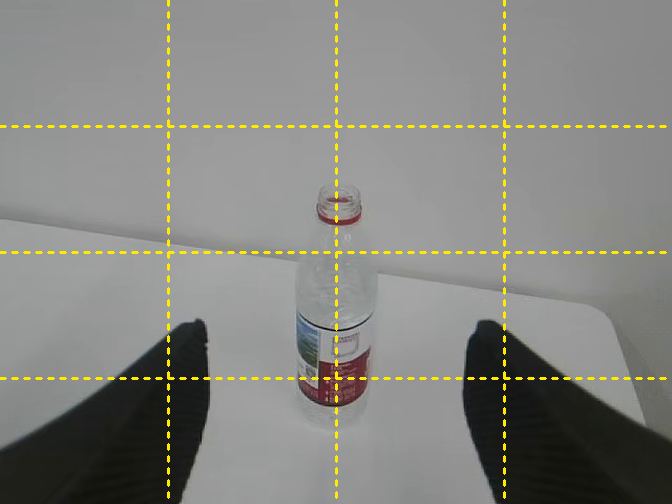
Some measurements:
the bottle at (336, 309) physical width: 0.06 meters
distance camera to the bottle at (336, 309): 0.38 meters
